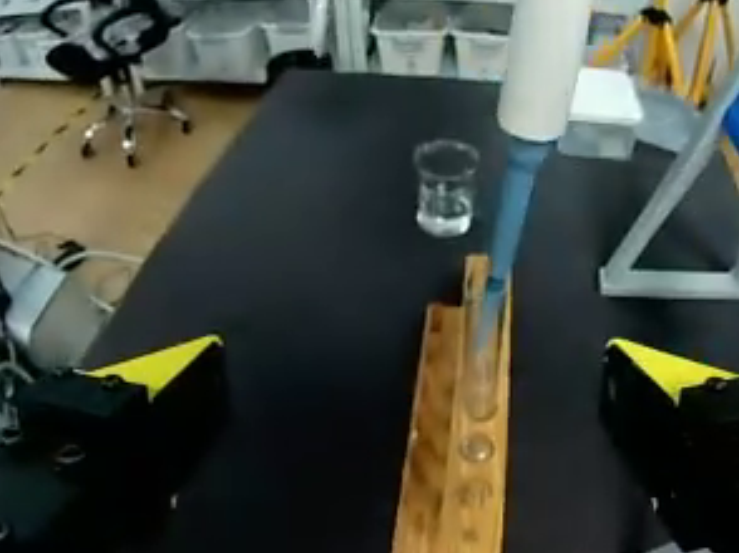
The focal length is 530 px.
the wooden rack located at [456, 453] distance from lens = 31 cm.
the point at [189, 174] depth estimate = 193 cm.
the point at [184, 69] to the point at [473, 126] straight line = 201 cm.
